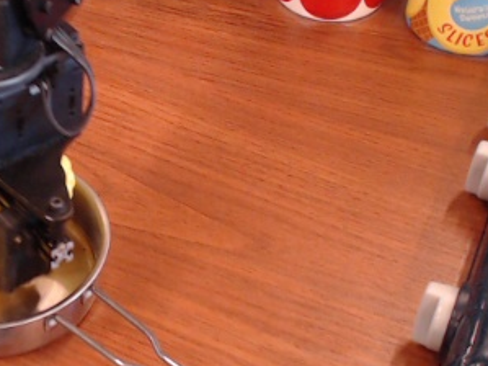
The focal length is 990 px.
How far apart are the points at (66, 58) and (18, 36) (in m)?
0.027
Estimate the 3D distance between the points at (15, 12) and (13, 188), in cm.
7.1
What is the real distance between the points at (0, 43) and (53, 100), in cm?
4.4
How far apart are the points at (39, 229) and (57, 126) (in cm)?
4.2
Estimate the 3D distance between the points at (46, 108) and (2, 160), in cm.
2.7
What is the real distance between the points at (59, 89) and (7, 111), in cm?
2.4
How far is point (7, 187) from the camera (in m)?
0.384
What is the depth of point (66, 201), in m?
0.378
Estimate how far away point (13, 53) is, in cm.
35.7
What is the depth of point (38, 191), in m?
0.381
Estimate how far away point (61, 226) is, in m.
0.382
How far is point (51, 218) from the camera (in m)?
0.372
